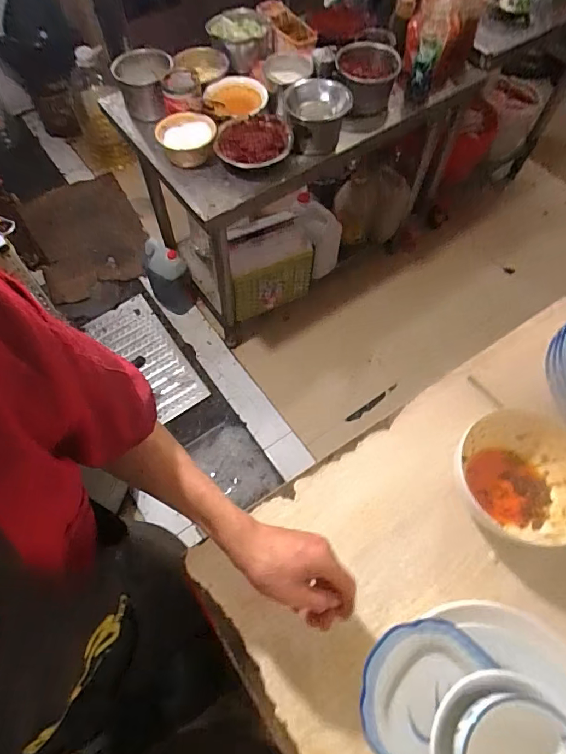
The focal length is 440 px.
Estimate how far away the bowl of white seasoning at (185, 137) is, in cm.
112.3
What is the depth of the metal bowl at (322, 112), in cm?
116.5
